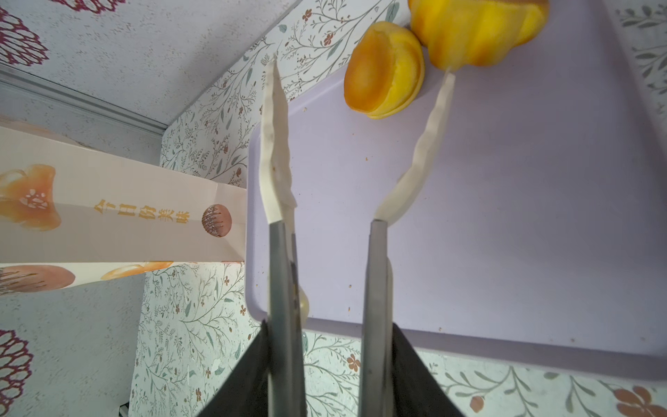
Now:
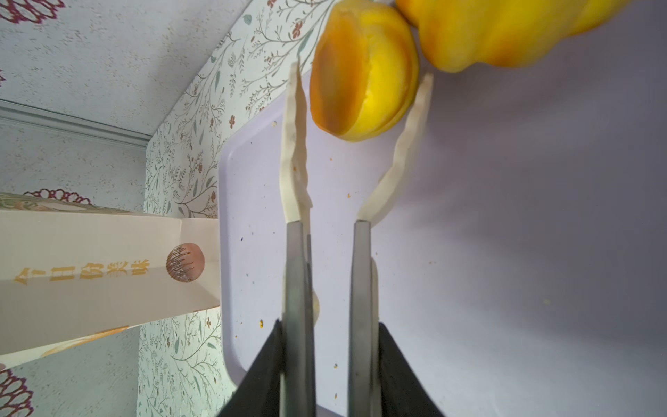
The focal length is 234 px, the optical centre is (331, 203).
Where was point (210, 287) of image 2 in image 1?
[235, 244]
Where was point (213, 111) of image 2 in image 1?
[243, 100]
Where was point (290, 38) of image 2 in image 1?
[321, 45]
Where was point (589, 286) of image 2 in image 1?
[521, 198]
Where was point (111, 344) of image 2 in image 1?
[111, 318]
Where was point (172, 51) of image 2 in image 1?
[207, 49]
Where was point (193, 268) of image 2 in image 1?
[222, 227]
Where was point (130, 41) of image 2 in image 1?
[172, 36]
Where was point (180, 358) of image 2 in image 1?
[191, 319]
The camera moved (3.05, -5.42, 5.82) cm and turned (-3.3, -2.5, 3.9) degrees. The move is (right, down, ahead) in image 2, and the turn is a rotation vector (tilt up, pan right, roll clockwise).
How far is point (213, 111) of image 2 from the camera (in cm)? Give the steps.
Match in image 1: (243, 100)
Lens distortion: small, but non-square pixels can throw off triangulation
Estimated depth ≈ 37.1 cm
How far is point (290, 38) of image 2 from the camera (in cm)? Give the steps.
Match in image 1: (321, 45)
Lens distortion: small, but non-square pixels can throw off triangulation
Estimated depth ≈ 25.0 cm
